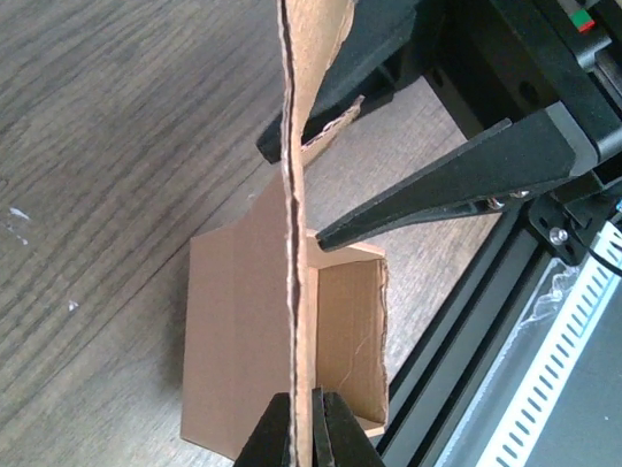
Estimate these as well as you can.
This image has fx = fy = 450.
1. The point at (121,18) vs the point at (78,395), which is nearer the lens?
the point at (78,395)
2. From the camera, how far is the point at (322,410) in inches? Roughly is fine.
about 3 inches
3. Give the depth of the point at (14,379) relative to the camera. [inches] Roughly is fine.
about 10 inches
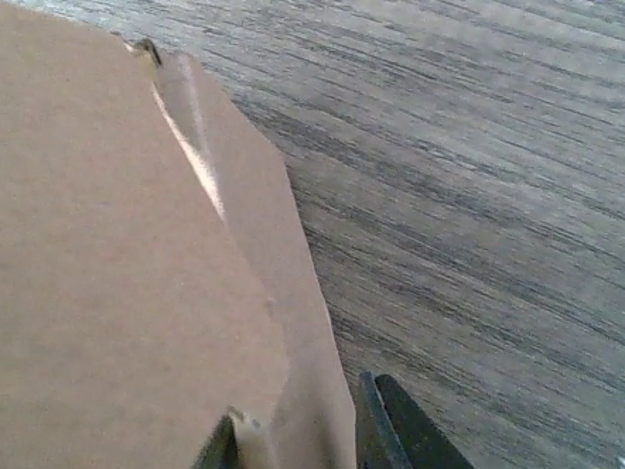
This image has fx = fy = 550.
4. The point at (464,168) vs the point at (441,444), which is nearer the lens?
the point at (441,444)
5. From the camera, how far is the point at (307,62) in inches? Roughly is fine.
about 5 inches
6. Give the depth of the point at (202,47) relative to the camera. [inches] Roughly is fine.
about 6 inches
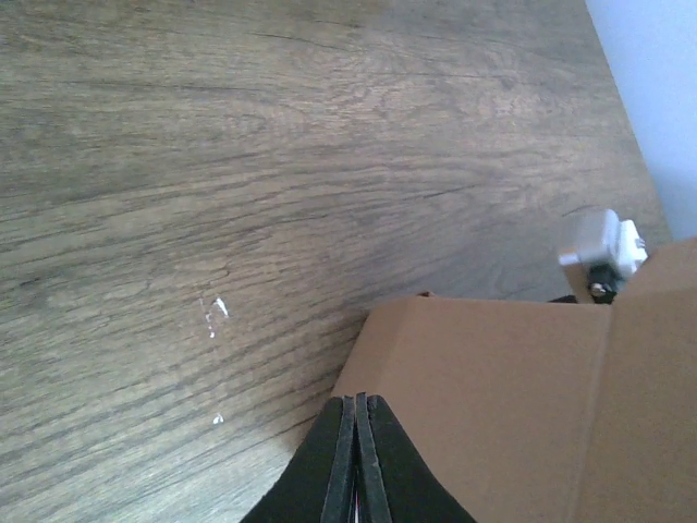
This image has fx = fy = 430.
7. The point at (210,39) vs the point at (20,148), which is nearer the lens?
the point at (20,148)
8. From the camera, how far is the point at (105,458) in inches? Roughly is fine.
about 8 inches
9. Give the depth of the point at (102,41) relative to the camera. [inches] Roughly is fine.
about 10 inches
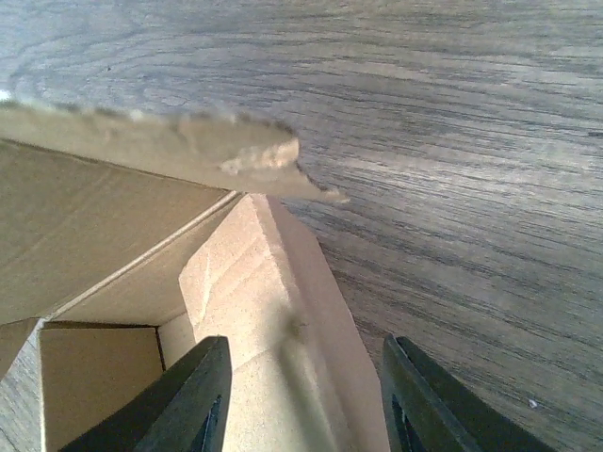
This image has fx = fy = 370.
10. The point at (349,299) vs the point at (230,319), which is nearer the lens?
the point at (230,319)
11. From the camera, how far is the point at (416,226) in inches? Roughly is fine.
about 6 inches
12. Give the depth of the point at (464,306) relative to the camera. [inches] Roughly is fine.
about 6 inches
